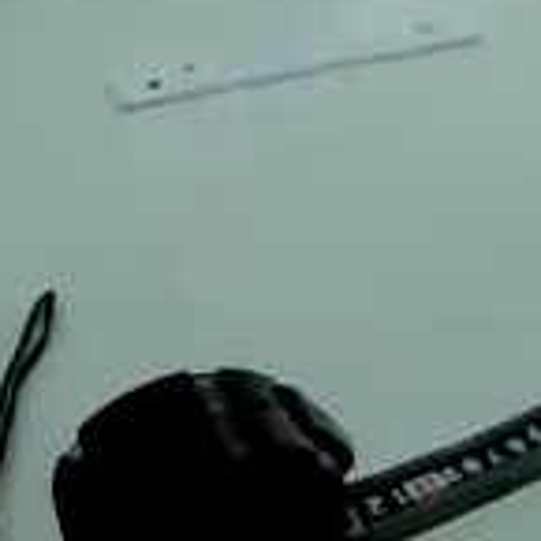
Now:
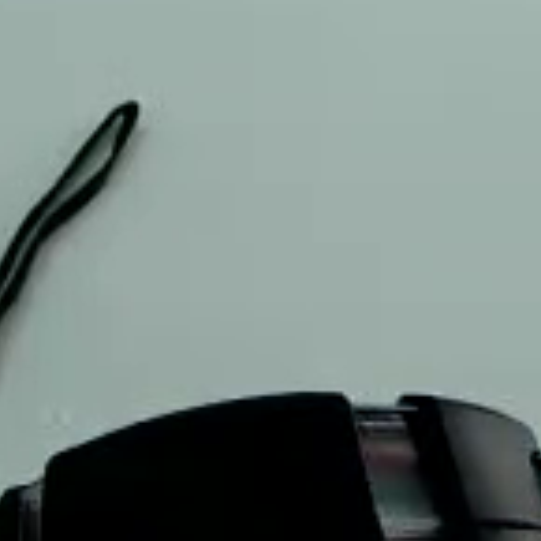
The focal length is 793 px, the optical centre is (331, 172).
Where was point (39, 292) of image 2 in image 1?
[26, 412]
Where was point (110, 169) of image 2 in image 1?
[47, 336]
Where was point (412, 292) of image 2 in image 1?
[248, 361]
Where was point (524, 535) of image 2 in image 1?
[270, 411]
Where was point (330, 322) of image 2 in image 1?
hidden
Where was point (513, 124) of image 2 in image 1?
[297, 244]
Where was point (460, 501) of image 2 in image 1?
[238, 399]
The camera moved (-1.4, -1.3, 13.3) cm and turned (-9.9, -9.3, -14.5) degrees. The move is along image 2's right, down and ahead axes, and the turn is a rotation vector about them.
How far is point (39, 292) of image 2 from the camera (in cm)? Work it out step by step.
Match in image 1: (26, 412)
Lens distortion: too large to triangulate
Depth by eye ≈ 18.7 cm
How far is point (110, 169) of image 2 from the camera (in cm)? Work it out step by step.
Match in image 1: (47, 336)
Lens distortion: too large to triangulate
Depth by eye ≈ 21.8 cm
